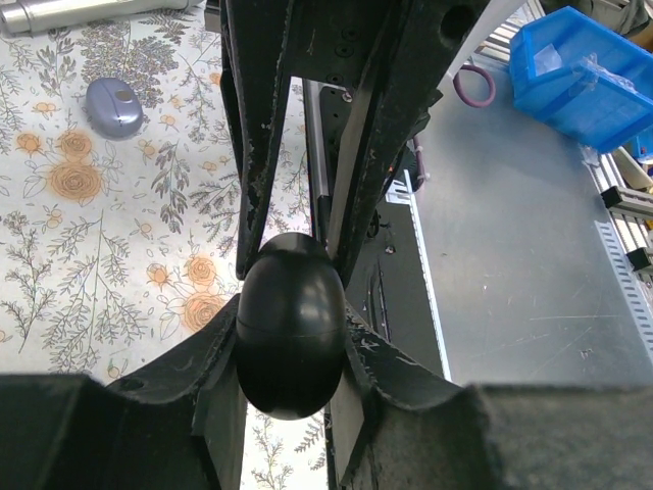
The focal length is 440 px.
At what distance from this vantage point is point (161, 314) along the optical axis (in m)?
0.366

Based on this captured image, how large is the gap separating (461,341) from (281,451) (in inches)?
9.25

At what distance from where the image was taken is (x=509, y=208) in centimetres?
62.7

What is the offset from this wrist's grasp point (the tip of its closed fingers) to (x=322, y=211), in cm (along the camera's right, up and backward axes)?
(0.8, 5.7, -34.1)

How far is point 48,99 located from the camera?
41.1cm

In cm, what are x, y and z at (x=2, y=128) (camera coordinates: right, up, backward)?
(-29.7, 10.7, -37.9)

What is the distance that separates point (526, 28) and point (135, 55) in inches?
25.73

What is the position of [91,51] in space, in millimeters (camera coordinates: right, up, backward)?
(-256, 210, -458)

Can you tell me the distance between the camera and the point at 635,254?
686 millimetres

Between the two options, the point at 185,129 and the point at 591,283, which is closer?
the point at 185,129

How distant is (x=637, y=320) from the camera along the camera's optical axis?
0.634 m

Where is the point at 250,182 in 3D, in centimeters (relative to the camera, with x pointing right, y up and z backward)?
(-2.1, 1.7, -11.8)

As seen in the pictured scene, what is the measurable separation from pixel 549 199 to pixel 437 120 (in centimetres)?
20.7

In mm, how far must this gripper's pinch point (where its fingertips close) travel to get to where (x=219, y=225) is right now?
298

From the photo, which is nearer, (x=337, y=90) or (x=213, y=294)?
(x=213, y=294)

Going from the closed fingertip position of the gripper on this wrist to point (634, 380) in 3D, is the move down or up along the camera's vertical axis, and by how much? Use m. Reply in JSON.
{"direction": "down", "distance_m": 0.150}

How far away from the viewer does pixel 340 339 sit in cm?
9.9

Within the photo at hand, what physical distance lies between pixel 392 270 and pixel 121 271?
277mm

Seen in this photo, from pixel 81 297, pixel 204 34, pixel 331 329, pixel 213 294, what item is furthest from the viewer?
pixel 204 34

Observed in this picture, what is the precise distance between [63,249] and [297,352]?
1.121 feet

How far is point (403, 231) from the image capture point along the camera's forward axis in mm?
521

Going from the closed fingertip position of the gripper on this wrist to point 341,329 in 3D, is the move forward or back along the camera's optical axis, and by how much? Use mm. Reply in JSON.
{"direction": "back", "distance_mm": 49}

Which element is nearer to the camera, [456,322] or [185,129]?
[185,129]

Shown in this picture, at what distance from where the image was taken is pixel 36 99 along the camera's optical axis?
15.97 inches

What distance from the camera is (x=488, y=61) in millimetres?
794

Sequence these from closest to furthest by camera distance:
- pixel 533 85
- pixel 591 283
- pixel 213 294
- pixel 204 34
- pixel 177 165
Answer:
pixel 213 294 < pixel 177 165 < pixel 204 34 < pixel 591 283 < pixel 533 85

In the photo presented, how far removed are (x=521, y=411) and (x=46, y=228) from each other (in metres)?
0.412
